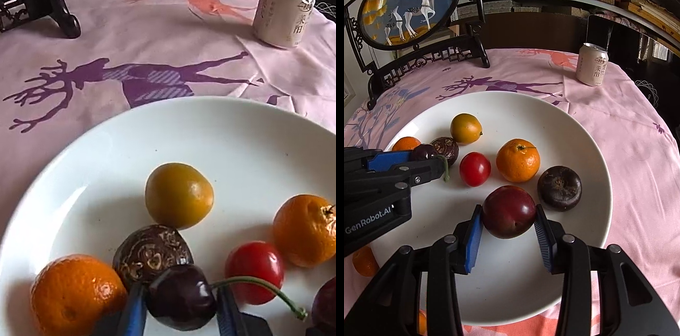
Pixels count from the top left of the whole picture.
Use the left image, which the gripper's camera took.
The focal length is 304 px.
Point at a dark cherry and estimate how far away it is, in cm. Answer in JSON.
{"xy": [182, 303], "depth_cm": 10.9}
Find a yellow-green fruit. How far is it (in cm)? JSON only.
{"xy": [178, 195], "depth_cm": 15.0}
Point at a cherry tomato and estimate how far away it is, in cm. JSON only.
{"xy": [254, 271], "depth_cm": 13.9}
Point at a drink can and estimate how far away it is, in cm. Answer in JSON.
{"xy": [284, 10], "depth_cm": 27.5}
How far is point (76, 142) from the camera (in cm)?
16.2
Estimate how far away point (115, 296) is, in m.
0.121
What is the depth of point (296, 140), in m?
0.197
